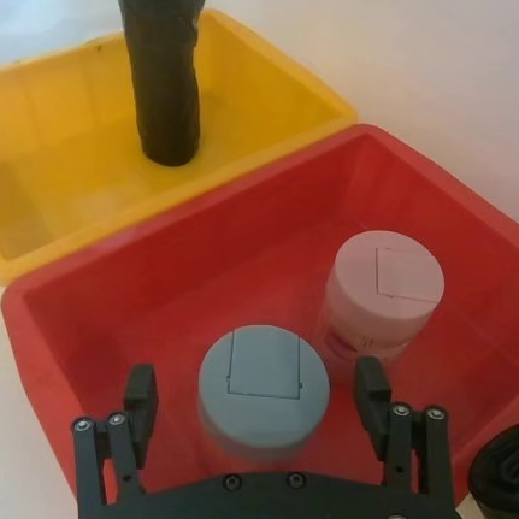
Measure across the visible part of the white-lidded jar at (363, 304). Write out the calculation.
True span ≈ 4.5 cm
Edges: (326, 291), (422, 326)
Span in pixels = √((422 − 326)² + (326 − 291)²) = 102 px
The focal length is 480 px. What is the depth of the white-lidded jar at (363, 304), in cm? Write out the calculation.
Depth = focal length × true span ÷ span in pixels = 480 × 4.5 ÷ 102 = 21.2 cm
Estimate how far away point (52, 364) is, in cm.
19.5
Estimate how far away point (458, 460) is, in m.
0.179
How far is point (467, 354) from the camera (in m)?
0.279
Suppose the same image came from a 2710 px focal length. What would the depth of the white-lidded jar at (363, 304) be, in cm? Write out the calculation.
Depth = focal length × true span ÷ span in pixels = 2710 × 4.5 ÷ 102 = 119.6 cm
